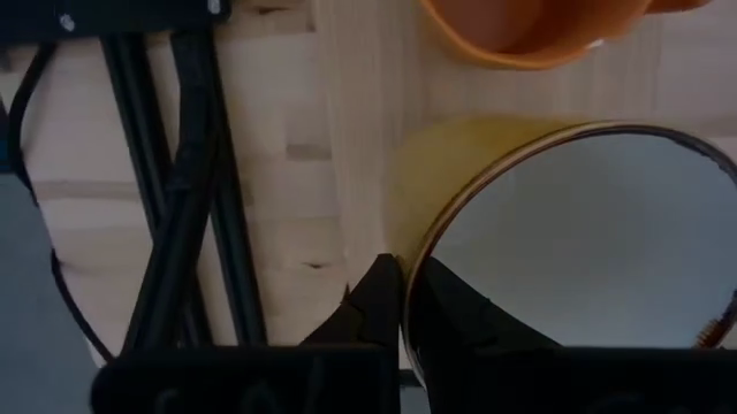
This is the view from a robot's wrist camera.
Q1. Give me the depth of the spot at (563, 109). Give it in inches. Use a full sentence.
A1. The estimated depth of the spot at (563, 109) from the camera is 9.0 inches.

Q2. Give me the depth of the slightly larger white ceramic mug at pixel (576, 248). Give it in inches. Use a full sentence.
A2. The estimated depth of the slightly larger white ceramic mug at pixel (576, 248) from the camera is 5.4 inches.

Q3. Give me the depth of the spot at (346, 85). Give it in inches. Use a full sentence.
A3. The estimated depth of the spot at (346, 85) from the camera is 9.2 inches.

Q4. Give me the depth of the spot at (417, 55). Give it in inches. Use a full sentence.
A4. The estimated depth of the spot at (417, 55) from the camera is 8.9 inches.

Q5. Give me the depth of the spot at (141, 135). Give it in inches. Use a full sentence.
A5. The estimated depth of the spot at (141, 135) from the camera is 11.2 inches.

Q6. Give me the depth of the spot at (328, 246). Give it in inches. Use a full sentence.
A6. The estimated depth of the spot at (328, 246) from the camera is 12.6 inches.

